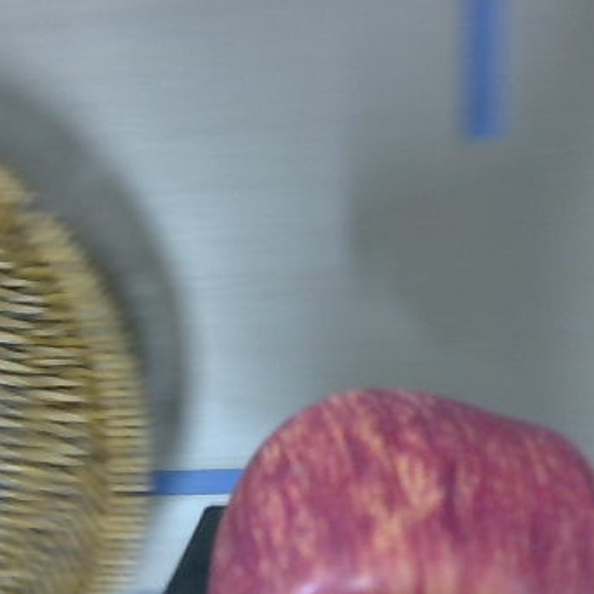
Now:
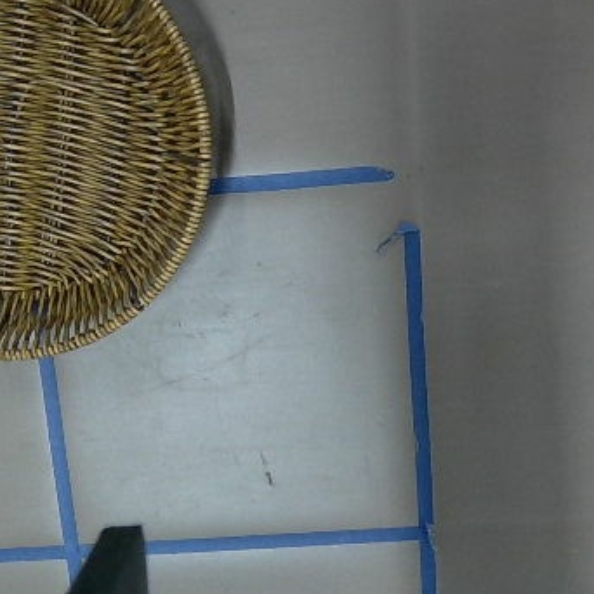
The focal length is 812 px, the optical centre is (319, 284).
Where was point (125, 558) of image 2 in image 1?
on the gripper
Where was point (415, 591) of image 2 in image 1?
out of view
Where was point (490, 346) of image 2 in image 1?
out of view
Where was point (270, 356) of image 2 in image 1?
out of view
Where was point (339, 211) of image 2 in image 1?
hidden
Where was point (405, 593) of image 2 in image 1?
out of view
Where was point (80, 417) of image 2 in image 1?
out of view
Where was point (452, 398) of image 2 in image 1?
out of view
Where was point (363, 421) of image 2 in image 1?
out of view
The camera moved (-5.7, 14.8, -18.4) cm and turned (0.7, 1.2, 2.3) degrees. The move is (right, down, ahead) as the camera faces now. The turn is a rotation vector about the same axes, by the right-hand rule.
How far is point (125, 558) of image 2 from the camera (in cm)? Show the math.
Match in image 1: it moves with the camera, so can't triangulate
Estimated depth: about 13.1 cm
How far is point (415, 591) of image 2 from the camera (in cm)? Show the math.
Match in image 1: out of view, so can't triangulate
Estimated depth: about 55.4 cm
